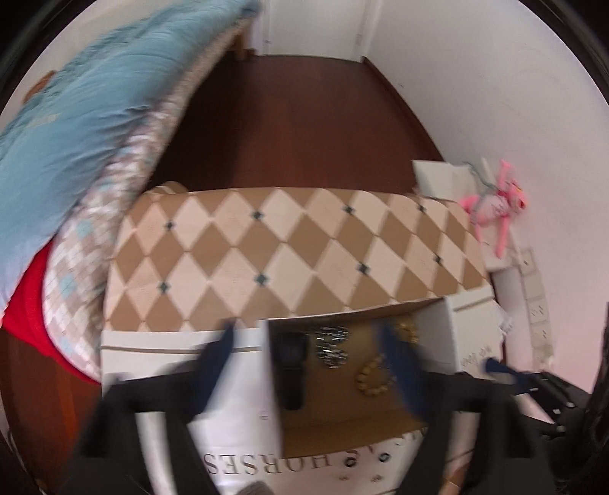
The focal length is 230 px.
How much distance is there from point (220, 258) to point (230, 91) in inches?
56.27

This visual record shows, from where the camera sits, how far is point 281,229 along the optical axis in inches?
11.44

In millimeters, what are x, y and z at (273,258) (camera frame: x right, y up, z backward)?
(-39, 0, -275)

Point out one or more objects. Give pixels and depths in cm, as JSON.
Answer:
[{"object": "box", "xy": [341, 419], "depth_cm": 21.3}, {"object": "watch", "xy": [291, 366], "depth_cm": 18.4}]

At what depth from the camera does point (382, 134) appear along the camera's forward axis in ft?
3.643

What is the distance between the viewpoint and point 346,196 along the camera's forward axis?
32.1 cm

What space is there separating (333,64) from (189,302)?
2128mm

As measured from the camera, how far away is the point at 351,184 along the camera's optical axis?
935 mm

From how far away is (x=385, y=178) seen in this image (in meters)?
0.981

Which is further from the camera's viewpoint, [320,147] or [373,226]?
[320,147]

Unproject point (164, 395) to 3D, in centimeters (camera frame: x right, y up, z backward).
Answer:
(-5.0, -4.8, -6.1)

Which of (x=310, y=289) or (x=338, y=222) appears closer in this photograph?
(x=310, y=289)

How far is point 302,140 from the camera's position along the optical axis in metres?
1.008

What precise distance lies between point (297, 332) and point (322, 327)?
0.038 m

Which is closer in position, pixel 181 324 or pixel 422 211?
pixel 181 324

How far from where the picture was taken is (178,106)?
0.431 meters

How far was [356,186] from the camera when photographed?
36.90 inches

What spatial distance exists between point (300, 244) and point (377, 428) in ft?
0.743
